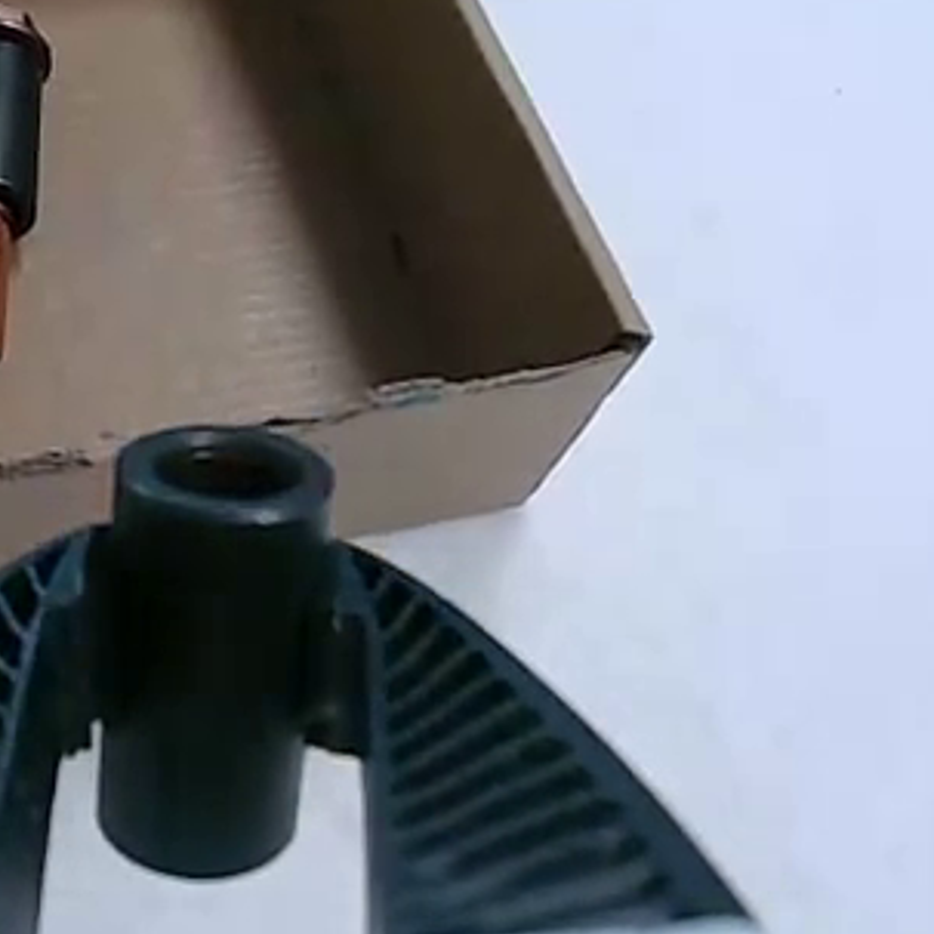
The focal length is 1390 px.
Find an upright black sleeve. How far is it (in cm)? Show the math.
Pixel: (214, 676)
Opposite edges: (220, 430), (220, 876)
Apparent size = 876 - 430 = 446 px
Actual size ≈ 4.2 cm
Depth = focal length × actual size / apparent size = 1390 × 4.2 / 446 = 13.1 cm
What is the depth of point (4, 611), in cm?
11.8
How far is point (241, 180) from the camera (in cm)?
26.6
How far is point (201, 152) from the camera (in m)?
0.269
